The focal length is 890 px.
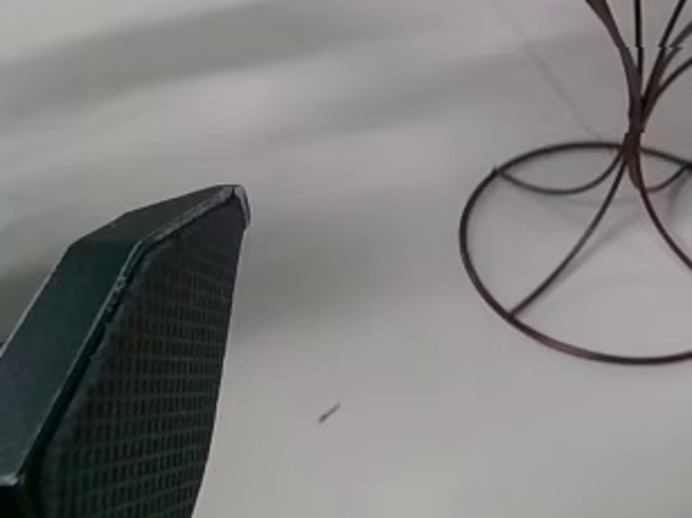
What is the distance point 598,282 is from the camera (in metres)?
0.426

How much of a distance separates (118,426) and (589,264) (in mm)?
388

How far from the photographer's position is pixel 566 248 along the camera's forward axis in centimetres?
44.2

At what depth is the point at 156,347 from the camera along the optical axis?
7.8cm

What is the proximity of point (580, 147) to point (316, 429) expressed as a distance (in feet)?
0.746

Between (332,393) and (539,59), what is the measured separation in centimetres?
28.1

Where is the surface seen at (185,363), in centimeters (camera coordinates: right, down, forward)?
(-1.5, 0.9, 8.6)

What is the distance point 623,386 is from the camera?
382 mm

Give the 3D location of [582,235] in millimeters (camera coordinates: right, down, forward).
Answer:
(122, -12, 450)

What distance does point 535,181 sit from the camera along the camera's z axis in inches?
18.90

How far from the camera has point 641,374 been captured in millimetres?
386

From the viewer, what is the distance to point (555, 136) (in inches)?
19.85

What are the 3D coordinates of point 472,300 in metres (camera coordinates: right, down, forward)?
(0.060, 0.019, 0.423)

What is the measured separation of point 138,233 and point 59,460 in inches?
0.94

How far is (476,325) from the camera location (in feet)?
1.353

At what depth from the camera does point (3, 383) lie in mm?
67
